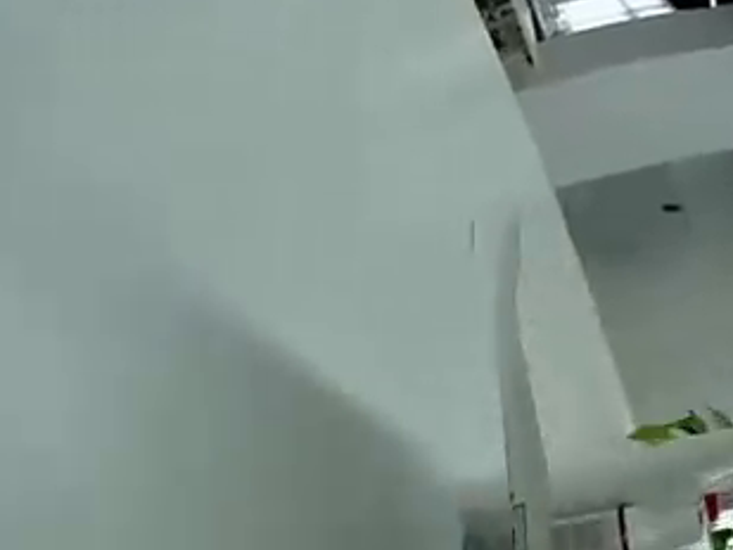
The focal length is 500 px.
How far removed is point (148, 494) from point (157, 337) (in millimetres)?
40

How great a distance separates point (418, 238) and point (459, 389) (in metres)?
0.094

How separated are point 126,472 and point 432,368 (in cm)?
18.9

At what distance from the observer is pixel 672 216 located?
2.862 m

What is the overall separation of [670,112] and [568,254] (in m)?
1.887

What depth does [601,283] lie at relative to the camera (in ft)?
9.336

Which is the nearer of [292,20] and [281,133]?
[281,133]

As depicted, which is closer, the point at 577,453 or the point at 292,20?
the point at 292,20

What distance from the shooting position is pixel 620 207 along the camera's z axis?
3118mm

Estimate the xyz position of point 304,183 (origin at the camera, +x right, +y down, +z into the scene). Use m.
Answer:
(-0.028, -0.039, 0.212)

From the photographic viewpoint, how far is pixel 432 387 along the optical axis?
0.853ft

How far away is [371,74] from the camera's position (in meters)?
0.306

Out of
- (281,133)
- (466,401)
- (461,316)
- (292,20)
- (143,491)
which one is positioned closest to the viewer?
(143,491)

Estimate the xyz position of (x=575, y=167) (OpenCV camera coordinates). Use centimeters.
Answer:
(112.2, -63.6, 259.8)

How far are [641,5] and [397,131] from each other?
5895 mm

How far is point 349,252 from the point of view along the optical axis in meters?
0.229

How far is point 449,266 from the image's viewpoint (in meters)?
0.336

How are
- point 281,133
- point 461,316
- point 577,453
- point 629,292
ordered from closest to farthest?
point 281,133
point 461,316
point 577,453
point 629,292

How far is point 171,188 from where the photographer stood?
0.482ft

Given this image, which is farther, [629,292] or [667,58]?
[629,292]

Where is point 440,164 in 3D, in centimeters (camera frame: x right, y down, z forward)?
(5.2, -8.4, 37.6)

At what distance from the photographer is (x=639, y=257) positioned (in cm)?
281.0

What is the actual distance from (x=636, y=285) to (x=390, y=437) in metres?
2.964
